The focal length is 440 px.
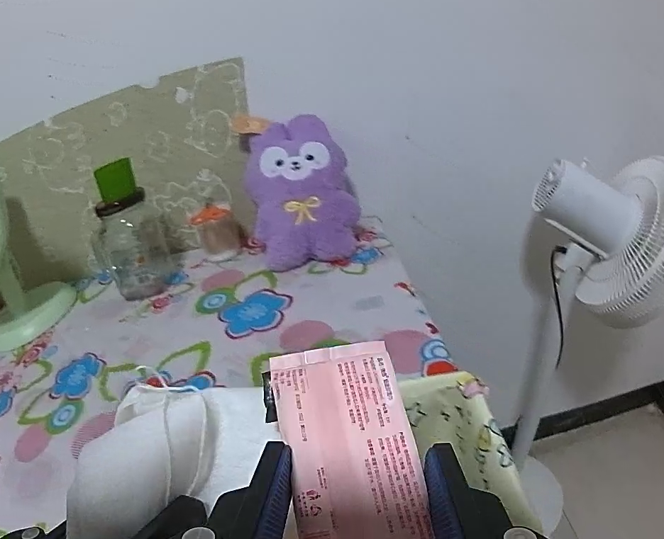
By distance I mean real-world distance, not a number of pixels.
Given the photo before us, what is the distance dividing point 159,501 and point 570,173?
0.611 m

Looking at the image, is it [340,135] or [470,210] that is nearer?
[340,135]

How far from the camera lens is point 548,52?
60.1 cm

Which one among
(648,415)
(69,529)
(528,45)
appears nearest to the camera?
(69,529)

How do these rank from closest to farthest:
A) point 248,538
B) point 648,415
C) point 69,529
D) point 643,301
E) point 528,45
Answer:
point 248,538, point 69,529, point 643,301, point 528,45, point 648,415

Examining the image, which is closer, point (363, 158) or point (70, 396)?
point (70, 396)

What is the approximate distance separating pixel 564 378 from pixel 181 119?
3.381 ft

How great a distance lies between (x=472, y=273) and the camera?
30.55 inches

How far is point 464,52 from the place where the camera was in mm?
601

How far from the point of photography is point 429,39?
0.589m

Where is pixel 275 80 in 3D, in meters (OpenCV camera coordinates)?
(-0.084, -0.281, 0.599)

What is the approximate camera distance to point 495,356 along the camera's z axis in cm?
87.3

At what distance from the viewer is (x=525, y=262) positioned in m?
0.776

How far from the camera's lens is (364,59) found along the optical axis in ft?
1.959

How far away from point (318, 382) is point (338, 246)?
428 millimetres

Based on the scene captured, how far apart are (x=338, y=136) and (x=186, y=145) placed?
8.96 inches

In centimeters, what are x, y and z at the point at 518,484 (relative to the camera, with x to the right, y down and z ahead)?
(7.5, 8.4, 14.8)

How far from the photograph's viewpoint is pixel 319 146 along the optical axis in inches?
22.82

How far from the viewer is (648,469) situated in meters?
0.885

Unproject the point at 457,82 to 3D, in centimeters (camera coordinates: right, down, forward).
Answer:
(18.7, -30.0, 62.2)

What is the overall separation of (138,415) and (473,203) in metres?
0.672

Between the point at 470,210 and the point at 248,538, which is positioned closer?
the point at 248,538

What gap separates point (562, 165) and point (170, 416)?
1.971 feet
